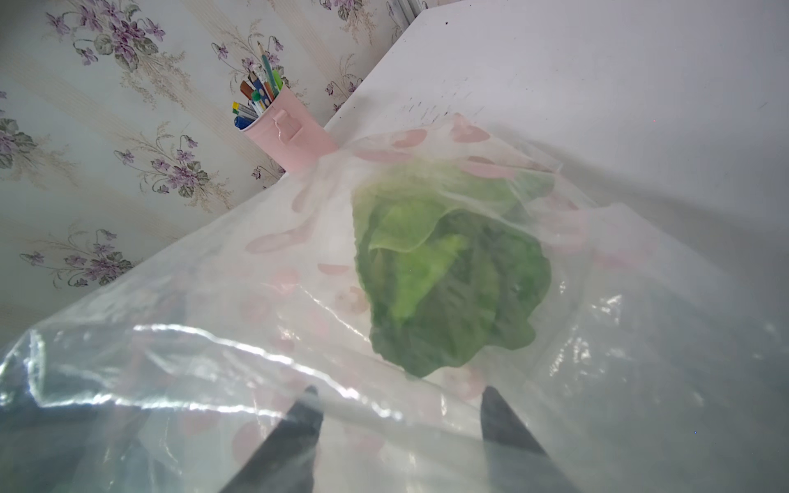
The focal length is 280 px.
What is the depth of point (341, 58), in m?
0.580
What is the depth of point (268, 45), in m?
0.510
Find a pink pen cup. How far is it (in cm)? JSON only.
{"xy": [286, 132], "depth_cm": 39.0}
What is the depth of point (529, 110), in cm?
26.9
